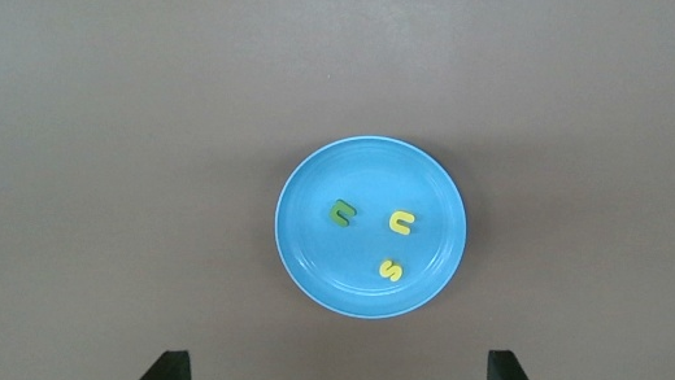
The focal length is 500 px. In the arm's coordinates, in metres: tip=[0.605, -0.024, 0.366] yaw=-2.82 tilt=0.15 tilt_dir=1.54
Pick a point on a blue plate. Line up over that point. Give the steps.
Blue plate: pixel (378, 175)
Where the gripper would land: (381, 150)
Error right in the picture ≈ -0.004 m
Error up in the picture ≈ -0.028 m
Picture right, in the arm's axes = (cos(yaw), sin(yaw)) = (cos(-2.82), sin(-2.82)) = (-0.949, -0.316)
Picture up, in the arm's axes = (-sin(yaw), cos(yaw)) = (0.316, -0.949)
Move = error right · picture right + error up · picture up = -0.004 · (-0.949, -0.316) + (-0.028) · (0.316, -0.949) = (-0.005, 0.028) m
Goal = tip + move = (0.605, -0.024) + (-0.005, 0.028) = (0.600, 0.004) m
Length of the move = √((-0.005)² + 0.028²) = 0.028 m
Lined up to begin with (within 0.02 m)? 0.028 ≥ 0.02, so no
